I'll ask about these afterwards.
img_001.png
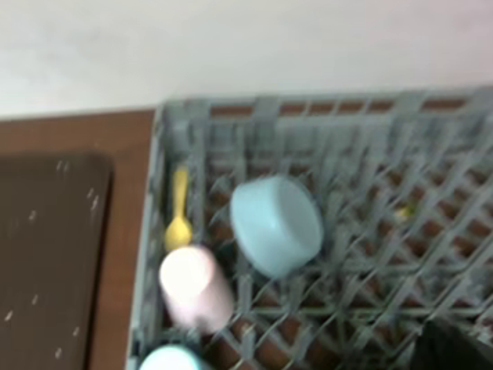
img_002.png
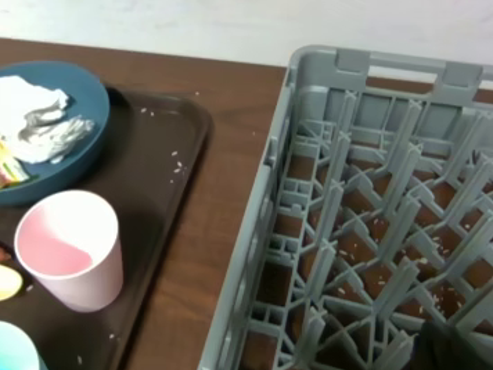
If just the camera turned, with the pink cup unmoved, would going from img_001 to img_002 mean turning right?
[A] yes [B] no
A
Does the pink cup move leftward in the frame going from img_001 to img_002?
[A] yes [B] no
A
